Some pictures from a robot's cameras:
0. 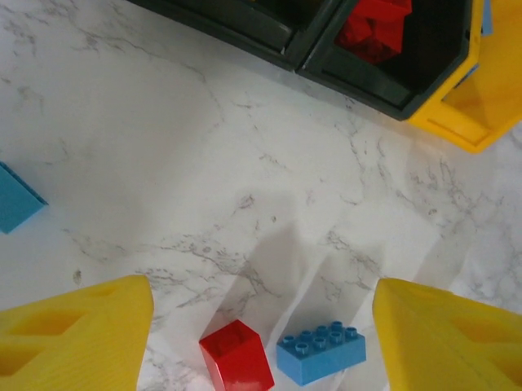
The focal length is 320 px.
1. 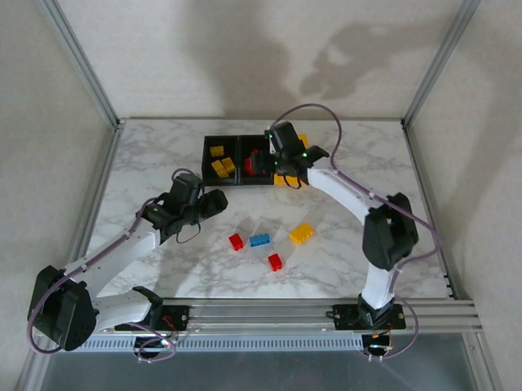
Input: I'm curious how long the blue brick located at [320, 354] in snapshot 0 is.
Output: My estimate is 7.1cm.
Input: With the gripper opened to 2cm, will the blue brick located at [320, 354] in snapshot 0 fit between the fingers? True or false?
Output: False
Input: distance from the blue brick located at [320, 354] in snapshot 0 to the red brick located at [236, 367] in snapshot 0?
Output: Somewhere around 6.6cm.
